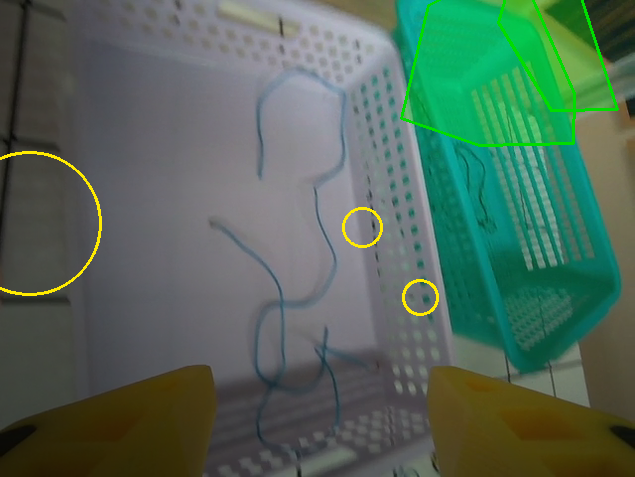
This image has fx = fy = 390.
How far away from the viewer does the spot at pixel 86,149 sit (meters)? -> 0.264 metres.
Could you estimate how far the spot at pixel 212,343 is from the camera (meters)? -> 0.285 metres.
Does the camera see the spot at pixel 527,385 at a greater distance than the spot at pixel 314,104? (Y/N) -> Y.
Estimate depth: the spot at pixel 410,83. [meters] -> 0.343 metres.
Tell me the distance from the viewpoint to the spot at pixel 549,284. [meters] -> 0.487 metres.
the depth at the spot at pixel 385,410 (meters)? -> 0.334 metres.
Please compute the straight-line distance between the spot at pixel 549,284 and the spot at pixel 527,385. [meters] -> 0.130 metres.
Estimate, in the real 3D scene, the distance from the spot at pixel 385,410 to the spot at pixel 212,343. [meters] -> 0.160 metres.
